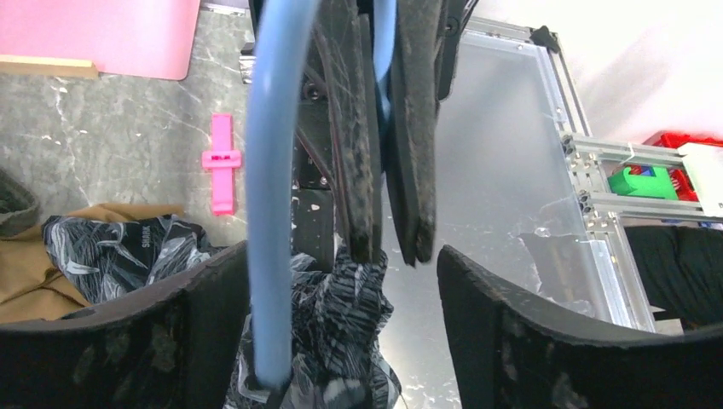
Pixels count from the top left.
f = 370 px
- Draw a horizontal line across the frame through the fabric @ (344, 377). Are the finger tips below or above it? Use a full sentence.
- In the frame, the finger tips are above the fabric @ (344, 377).
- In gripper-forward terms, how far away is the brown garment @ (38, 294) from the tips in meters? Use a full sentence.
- The brown garment @ (38, 294) lies ahead of the gripper tips, along the gripper axis, by 0.088 metres.
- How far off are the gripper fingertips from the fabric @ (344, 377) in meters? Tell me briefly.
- Distance from the fingertips to the fabric @ (344, 377): 0.048 metres.
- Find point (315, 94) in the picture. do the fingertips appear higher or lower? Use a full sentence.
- In the picture, the fingertips appear lower than point (315, 94).
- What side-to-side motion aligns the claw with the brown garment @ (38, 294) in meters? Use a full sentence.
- The side offset from the fingertips to the brown garment @ (38, 294) works out to 0.336 metres to the left.
